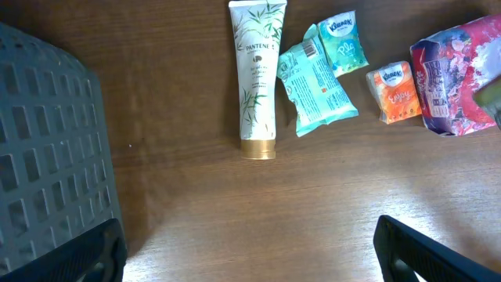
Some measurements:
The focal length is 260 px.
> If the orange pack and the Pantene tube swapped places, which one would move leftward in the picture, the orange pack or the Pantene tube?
The orange pack
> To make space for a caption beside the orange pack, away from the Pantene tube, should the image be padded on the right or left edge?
Right
